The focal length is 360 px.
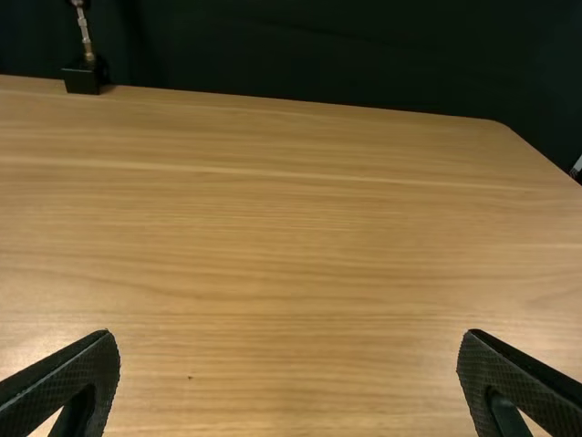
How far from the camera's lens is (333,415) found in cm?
21.2

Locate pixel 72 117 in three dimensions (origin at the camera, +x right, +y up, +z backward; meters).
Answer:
(-0.287, 0.133, -0.457)

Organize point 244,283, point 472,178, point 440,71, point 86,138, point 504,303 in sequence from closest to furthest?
point 244,283 → point 504,303 → point 86,138 → point 472,178 → point 440,71

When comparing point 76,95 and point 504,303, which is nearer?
point 504,303

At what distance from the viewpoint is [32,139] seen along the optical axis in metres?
0.40

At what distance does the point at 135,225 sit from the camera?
0.32 meters

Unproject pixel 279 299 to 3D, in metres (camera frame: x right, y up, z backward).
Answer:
(-0.009, -0.063, -0.274)

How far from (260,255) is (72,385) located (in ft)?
0.77

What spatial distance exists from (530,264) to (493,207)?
0.09 meters

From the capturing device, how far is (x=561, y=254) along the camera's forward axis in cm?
36.5

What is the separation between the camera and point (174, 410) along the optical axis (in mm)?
202

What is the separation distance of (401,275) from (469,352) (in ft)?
0.75

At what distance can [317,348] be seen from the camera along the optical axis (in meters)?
0.25

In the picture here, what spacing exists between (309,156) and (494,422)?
397 millimetres

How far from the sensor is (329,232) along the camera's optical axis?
1.132 ft

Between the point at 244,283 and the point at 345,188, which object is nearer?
the point at 244,283

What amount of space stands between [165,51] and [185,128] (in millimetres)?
246

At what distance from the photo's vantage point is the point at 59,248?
28.4 cm

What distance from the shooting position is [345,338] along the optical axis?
0.26 m

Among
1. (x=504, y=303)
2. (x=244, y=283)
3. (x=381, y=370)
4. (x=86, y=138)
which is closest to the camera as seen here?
(x=381, y=370)

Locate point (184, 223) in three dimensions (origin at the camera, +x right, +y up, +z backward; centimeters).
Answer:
(-9.9, -0.4, -32.7)

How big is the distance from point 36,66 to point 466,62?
768mm
